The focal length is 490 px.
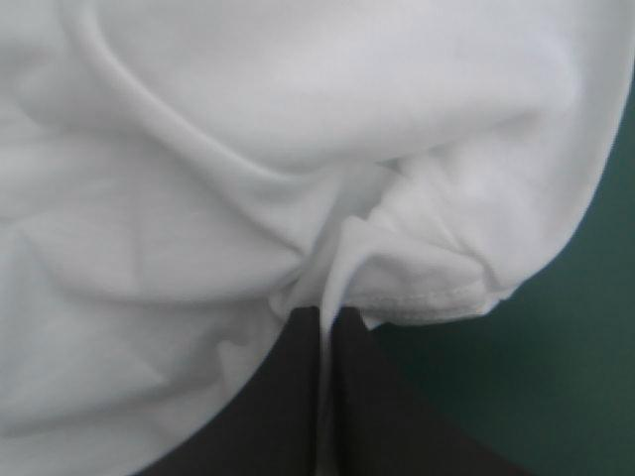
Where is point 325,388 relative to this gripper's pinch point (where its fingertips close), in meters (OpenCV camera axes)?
(0.001, 0.006, -0.015)

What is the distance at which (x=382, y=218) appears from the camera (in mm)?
129

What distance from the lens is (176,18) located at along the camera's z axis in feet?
0.425

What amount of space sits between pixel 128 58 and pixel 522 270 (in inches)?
4.63

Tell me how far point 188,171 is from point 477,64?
8.1cm

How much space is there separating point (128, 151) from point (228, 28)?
0.139ft

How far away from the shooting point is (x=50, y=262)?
0.428 feet

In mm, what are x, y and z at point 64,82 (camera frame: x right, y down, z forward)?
(-65, -34, 128)

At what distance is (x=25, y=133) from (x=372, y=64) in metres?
0.094

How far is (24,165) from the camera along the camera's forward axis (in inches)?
5.12

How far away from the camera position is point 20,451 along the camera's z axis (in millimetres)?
136

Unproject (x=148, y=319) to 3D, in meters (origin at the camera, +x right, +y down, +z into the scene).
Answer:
(-0.045, 0.028, 0.132)

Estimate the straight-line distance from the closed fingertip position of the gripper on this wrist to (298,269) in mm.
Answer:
20

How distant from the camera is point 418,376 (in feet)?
0.461

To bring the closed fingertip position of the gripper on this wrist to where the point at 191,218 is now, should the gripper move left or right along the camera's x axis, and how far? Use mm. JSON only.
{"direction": "left", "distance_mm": 35}

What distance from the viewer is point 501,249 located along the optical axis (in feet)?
0.426

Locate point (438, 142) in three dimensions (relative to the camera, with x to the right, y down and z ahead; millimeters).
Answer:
(32, -19, 130)

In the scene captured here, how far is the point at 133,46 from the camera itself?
0.421 feet

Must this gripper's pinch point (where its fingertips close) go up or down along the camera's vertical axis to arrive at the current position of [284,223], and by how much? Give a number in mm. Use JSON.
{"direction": "up", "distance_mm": 30}

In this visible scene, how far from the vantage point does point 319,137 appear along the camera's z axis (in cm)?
12.5

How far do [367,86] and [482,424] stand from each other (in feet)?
0.330

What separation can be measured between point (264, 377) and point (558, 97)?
0.105 m
